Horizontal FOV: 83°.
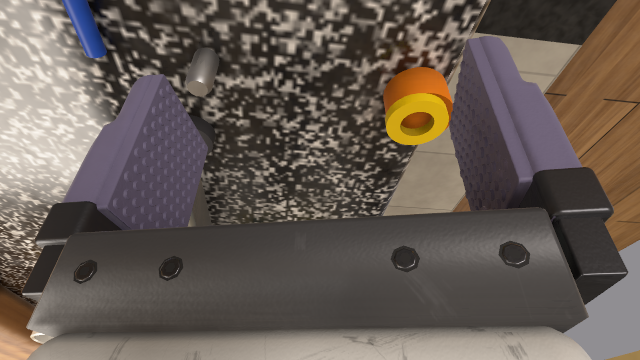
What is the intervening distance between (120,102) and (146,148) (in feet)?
0.632

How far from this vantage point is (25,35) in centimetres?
22.3

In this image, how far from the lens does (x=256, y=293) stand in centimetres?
6.3

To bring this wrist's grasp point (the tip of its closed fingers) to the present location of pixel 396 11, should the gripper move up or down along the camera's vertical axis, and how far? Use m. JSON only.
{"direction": "up", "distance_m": 0.070}

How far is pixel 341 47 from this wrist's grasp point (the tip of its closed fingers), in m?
0.117

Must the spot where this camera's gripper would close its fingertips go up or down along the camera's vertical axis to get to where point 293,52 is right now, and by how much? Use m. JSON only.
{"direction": "up", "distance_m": 0.054}

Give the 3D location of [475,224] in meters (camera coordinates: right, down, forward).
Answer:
(0.028, 0.008, 0.065)

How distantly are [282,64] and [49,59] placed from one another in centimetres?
15.2

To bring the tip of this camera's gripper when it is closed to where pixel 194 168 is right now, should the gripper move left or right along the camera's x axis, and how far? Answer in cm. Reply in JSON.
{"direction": "left", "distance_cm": 4.5}

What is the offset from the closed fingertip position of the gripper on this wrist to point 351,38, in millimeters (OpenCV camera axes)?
(21, -60, 96)

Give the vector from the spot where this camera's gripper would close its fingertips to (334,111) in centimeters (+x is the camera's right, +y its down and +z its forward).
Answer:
(1.2, -2.4, 14.4)

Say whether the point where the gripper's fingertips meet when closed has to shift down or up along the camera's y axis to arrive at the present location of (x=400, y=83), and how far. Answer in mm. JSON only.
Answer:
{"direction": "up", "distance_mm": 36}

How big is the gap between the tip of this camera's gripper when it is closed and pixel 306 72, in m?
0.125

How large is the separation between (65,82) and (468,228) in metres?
0.286

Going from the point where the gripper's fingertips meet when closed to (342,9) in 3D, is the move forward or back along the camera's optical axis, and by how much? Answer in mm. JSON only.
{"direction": "forward", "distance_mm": 81}

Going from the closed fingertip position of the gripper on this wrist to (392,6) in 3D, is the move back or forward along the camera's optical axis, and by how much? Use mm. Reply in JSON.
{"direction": "forward", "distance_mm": 80}

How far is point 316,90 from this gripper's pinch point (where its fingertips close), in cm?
13.3

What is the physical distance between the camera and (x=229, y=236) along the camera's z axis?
0.232 ft

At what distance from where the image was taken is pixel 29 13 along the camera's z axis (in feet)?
0.696

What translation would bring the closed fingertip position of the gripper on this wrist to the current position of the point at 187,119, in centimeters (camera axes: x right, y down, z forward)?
(-4.7, 0.6, 0.3)
